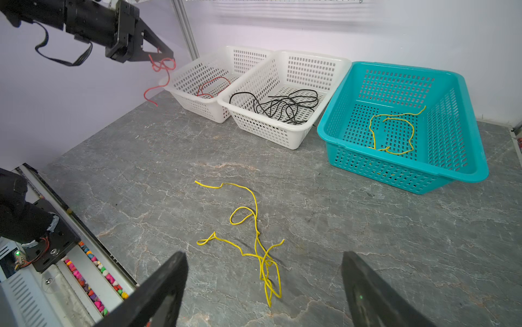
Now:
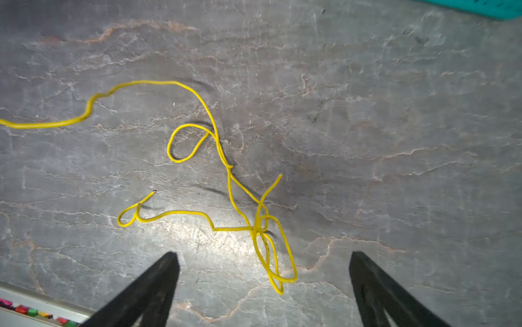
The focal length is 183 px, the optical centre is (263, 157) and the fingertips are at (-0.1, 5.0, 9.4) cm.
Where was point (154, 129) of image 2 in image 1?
[227, 206]
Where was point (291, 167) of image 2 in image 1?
[291, 243]
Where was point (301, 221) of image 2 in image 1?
[292, 279]
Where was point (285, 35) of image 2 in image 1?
[299, 180]
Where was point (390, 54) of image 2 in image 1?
[353, 198]
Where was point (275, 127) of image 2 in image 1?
[287, 220]
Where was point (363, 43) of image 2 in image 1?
[338, 190]
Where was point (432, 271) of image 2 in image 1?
out of view
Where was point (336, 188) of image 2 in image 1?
[317, 264]
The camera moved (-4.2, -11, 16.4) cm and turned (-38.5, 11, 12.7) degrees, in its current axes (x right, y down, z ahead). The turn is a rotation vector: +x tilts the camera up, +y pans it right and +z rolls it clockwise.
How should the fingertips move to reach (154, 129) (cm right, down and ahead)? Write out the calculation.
Match in image 1: (227, 206)
Lens distortion: small, but non-square pixels can throw off triangulation
Estimated depth: about 19.7 cm
Right of the camera: about -11.8 cm
Down from the camera: about -2.8 cm
Offset = (right, down, depth) - fingertips = (-11.8, -2.8, 19.7) - (-0.1, 5.0, 9.4) = (-11.7, -7.8, 10.3) cm
Would closing now pinch that exact spot? no
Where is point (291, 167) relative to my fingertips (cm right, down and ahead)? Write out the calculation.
Match in image 1: (291, 243)
Lens distortion: small, but non-square pixels can throw off triangulation
Estimated depth: about 19.4 cm
Right of the camera = (x - centre x) * depth / focal length = (291 - 263) * 19.4 / 183 = 3.0 cm
Down from the camera = (y - centre y) * depth / focal length = (167 - 157) * 19.4 / 183 = 1.1 cm
Offset = (right, down, depth) - fingertips = (3.0, 1.1, 19.4) - (-0.1, 5.0, 9.4) = (3.1, -3.9, 10.0) cm
Would closing now pinch that exact spot? no
